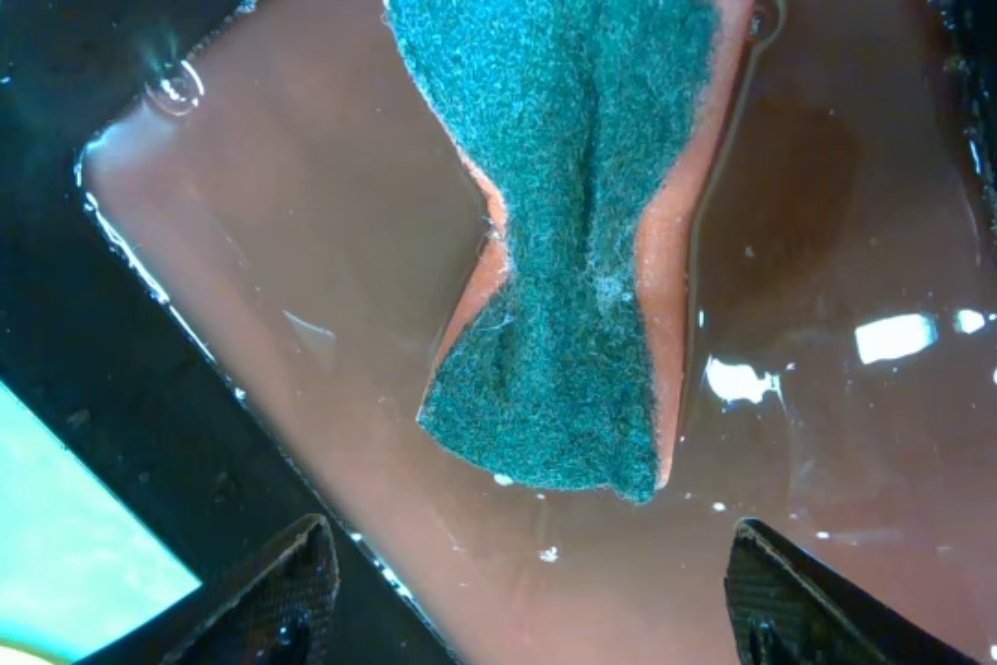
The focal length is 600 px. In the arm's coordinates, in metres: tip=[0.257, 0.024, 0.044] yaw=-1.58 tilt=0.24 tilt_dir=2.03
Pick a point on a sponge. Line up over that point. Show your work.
Sponge: at (564, 82)
Where the gripper would land: (551, 465)
Offset right in the image ≈ 0.000 m
Offset up in the image ≈ 0.066 m
Image right, in the arm's axes = (cos(yaw), sin(yaw)) = (cos(-1.58), sin(-1.58)) = (-0.009, -1.000)
Image up, in the arm's axes = (-sin(yaw), cos(yaw)) = (1.000, -0.009)
Move = offset right * image right + offset up * image up = 0.000 * (-0.009, -1.000) + 0.066 * (1.000, -0.009) = (0.066, -0.001) m
New position = tip + move = (0.257, 0.024) + (0.066, -0.001) = (0.323, 0.023) m
Length of the move = sqrt(0.066^2 + (-0.001)^2) = 0.066 m
Already lined up (within 0.02 m)? 0.066 >= 0.02, so no
